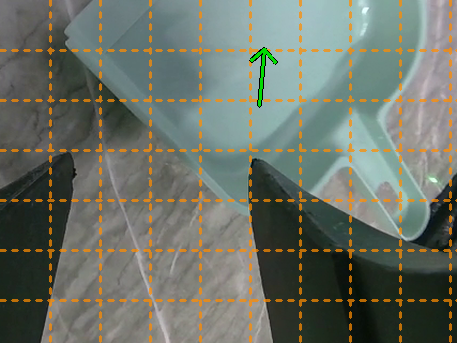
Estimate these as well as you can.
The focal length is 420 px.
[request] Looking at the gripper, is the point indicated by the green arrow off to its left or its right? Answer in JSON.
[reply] {"estimate": "right"}
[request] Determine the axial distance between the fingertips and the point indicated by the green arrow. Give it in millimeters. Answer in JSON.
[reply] {"estimate_mm": 67}
